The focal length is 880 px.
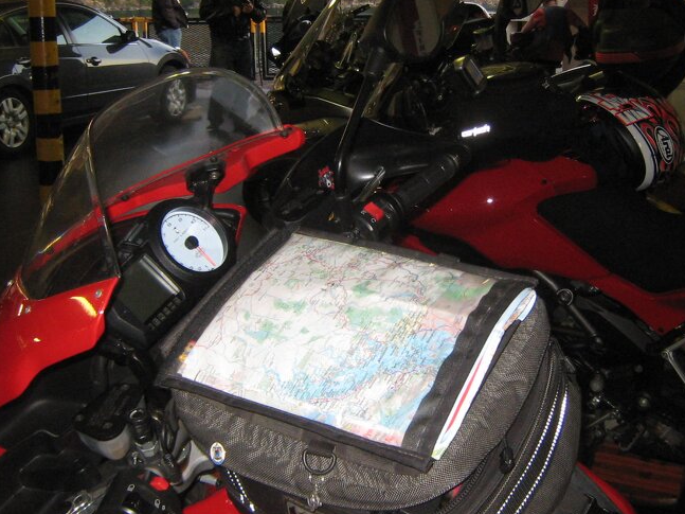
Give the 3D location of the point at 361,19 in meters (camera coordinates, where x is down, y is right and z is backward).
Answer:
(-2.14, 0.18, -7.86)

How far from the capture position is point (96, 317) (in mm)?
1304

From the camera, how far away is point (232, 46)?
11093mm

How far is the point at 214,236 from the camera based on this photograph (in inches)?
57.1

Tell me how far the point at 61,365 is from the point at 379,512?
0.59 metres

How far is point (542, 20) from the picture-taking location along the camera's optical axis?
884 cm

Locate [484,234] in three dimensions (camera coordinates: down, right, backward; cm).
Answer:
(-6, 41, -249)

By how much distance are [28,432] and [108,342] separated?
243 mm

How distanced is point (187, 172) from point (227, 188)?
74 millimetres

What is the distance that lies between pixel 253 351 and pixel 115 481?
304 millimetres

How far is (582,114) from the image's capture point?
297cm

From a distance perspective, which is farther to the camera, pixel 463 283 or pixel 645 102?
pixel 645 102

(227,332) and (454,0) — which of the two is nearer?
(227,332)

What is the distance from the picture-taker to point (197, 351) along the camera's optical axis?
1203 mm

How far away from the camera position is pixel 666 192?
5488mm

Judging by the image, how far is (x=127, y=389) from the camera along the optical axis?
1406 mm

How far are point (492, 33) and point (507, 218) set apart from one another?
272cm

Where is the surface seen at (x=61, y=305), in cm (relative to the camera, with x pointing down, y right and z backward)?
(7, -41, -133)

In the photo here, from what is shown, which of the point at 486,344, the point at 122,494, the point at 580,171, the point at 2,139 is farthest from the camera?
the point at 2,139

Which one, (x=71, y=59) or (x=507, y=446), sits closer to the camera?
(x=507, y=446)

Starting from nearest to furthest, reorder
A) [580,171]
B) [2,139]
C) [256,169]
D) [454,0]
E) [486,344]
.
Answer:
[486,344] < [256,169] < [454,0] < [580,171] < [2,139]

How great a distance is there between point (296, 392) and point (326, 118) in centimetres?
375

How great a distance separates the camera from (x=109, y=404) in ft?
4.55
